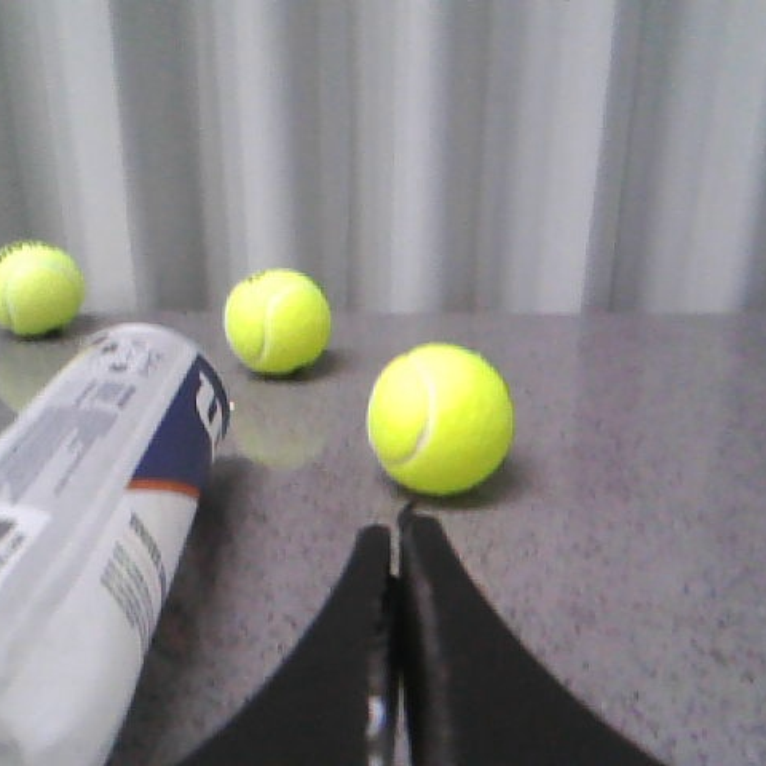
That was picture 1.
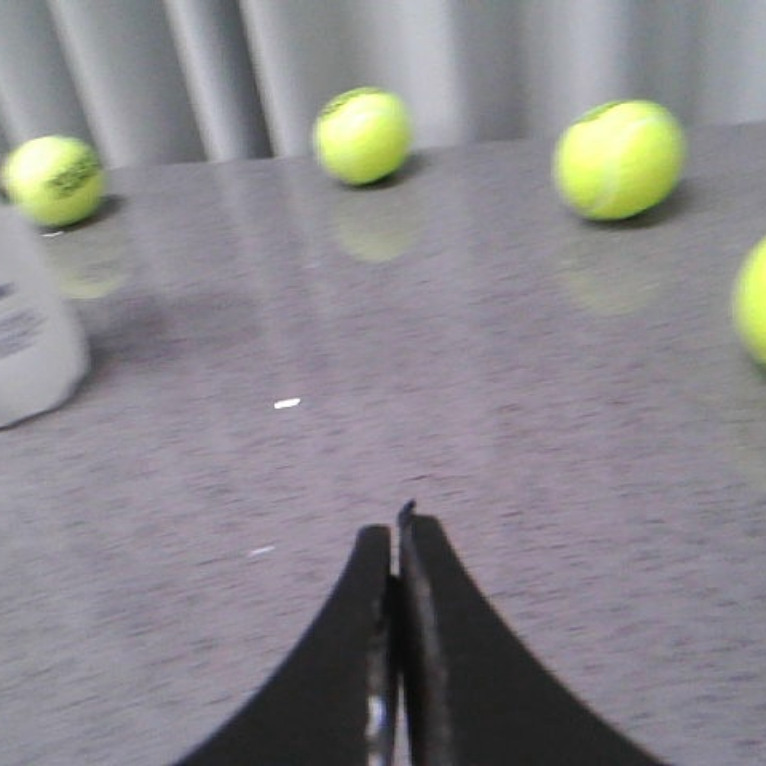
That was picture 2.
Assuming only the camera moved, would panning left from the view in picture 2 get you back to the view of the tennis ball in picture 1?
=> no
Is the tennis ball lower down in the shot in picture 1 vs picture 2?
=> yes
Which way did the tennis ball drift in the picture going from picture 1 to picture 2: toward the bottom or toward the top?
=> toward the top
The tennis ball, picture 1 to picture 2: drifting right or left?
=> right
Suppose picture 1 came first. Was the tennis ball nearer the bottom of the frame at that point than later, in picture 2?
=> yes
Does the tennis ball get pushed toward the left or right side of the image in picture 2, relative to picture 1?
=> right
